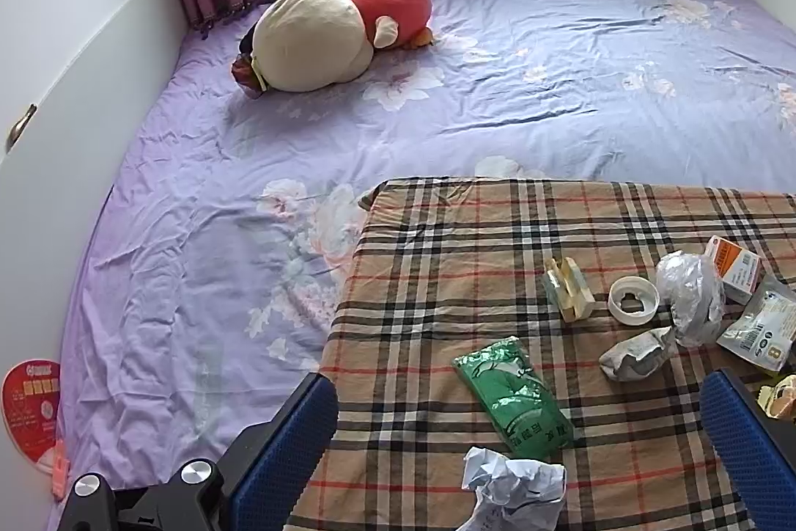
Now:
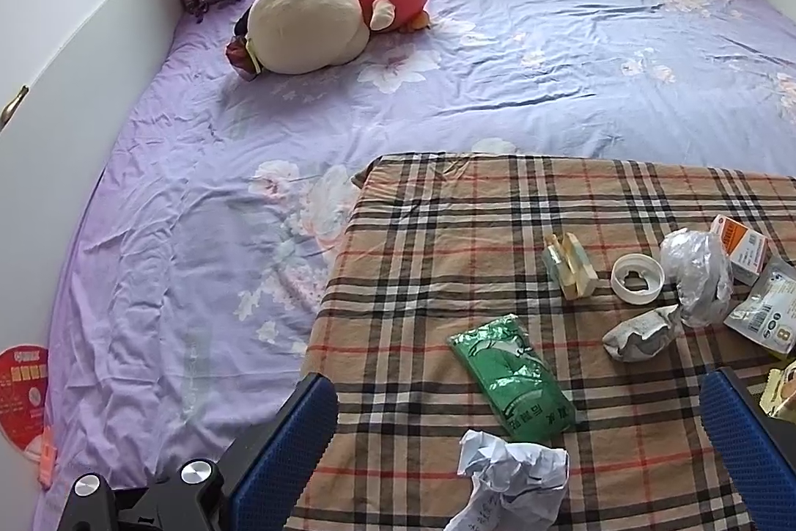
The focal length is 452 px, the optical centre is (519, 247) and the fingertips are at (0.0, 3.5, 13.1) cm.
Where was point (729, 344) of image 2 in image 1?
[722, 362]
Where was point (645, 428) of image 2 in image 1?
[639, 444]
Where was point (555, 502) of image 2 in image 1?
[554, 514]
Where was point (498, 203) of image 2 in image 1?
[500, 227]
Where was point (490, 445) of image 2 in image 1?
[492, 461]
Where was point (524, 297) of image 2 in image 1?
[525, 319]
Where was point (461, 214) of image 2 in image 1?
[464, 239]
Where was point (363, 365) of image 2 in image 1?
[373, 386]
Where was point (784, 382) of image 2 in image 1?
[774, 399]
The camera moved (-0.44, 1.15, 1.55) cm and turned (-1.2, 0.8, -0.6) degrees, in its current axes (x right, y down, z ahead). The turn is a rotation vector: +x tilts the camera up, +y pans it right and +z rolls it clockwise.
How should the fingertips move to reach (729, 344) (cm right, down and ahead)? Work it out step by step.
Match in image 1: (722, 362)
Lens distortion: noticeable, but triangulation still works here
With the camera's turn undone = (722, 362) rotated by (1.2, -0.8, 0.6) degrees = (712, 353)
Disparity in x = 712 - 729 = -17 px
Pixels from centre = 712 - 519 = 193 px
Depth = (focal length · move right - pixels from centre · move ahead) / disparity = (452 · (-0.44) - 193 · 1.55) / (-17) = (-198.88 - 299.15) / (-17) = -498.03 / (-17) = 29.3 cm
Right of the camera ≈ 15.1 cm
Down from the camera ≈ 6.9 cm
Offset = (right, down, depth) - fingertips = (15.1, 6.9, 29.3) - (0.0, 3.5, 13.1) = (15.1, 3.4, 16.2) cm
Would closing now pinch that exact spot? no
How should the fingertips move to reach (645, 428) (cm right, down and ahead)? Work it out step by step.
Match in image 1: (639, 444)
Lens distortion: too large to triangulate
Depth ≈ 25.8 cm
Right of the camera ≈ 7.9 cm
Down from the camera ≈ 11.3 cm
Offset = (right, down, depth) - fingertips = (7.9, 11.3, 25.8) - (0.0, 3.5, 13.1) = (7.9, 7.8, 12.7) cm
Would closing now pinch that exact spot? no
